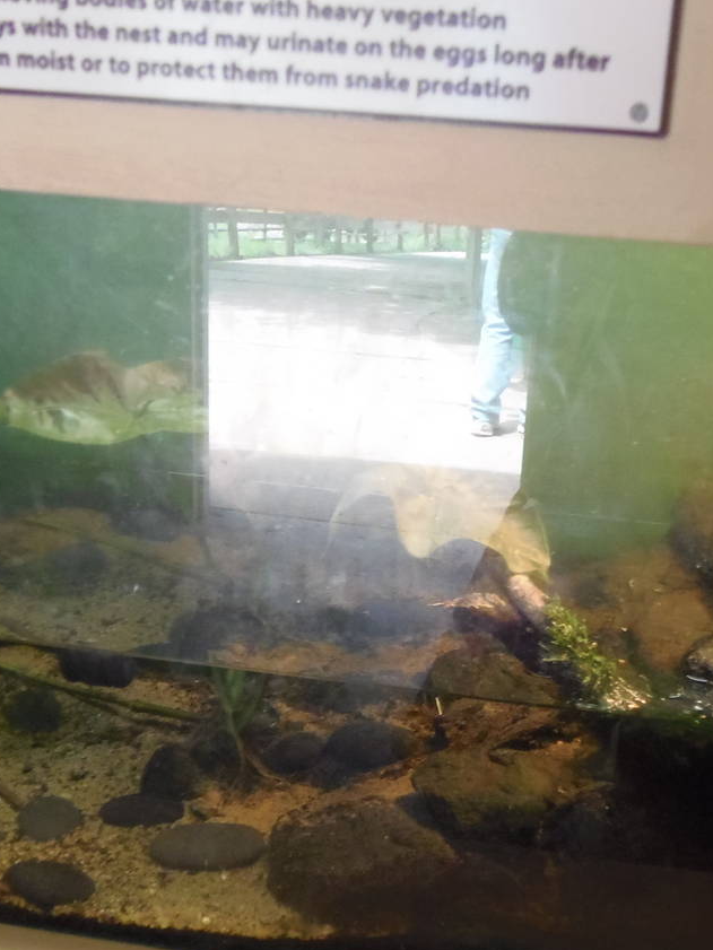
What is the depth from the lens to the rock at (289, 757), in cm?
75.2
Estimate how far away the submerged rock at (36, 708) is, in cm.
81.9
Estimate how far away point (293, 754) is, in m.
0.739
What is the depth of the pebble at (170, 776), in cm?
74.8
